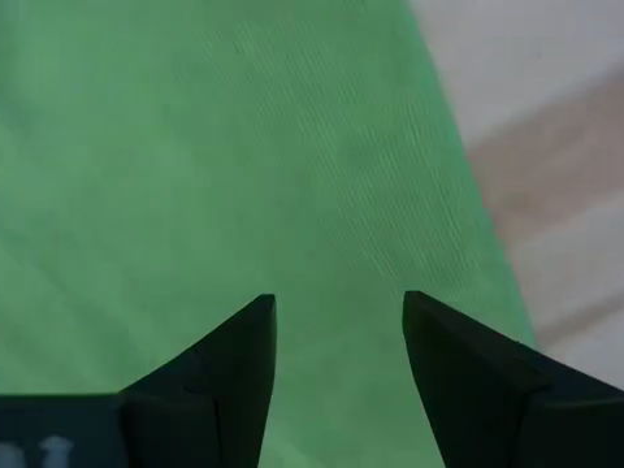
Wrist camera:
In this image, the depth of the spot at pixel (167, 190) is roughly 7.0 inches.
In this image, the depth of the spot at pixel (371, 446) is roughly 8.5 inches.
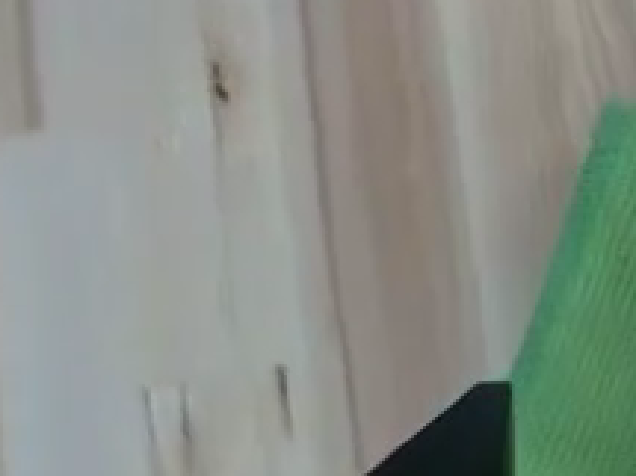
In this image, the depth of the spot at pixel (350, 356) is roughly 8.6 inches.
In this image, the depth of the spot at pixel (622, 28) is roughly 7.7 inches.
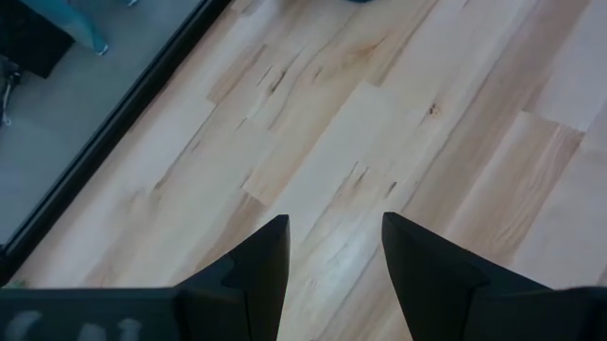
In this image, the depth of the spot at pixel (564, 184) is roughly 8.3 inches.
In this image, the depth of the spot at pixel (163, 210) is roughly 12.6 inches.
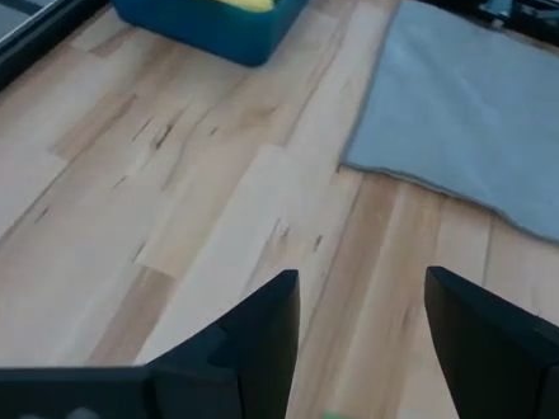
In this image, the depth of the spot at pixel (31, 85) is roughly 15.5 inches.
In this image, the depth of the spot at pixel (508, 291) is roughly 12.6 inches.
